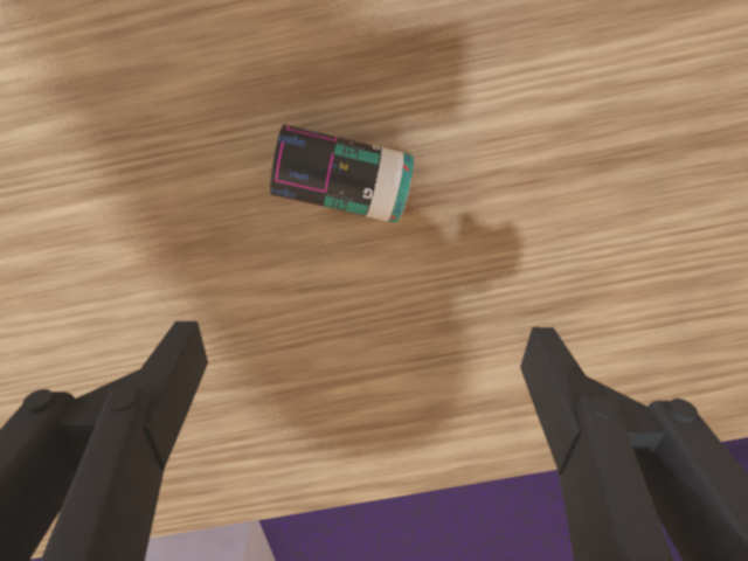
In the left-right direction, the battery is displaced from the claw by 0.5 inches left.
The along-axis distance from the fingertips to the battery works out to 4.3 inches.
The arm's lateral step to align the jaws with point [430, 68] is 1.1 inches right.
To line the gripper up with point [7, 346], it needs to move 8.2 inches left.
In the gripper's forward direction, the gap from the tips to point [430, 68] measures 5.9 inches.
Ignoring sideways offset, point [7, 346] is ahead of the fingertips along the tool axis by 4.4 inches.
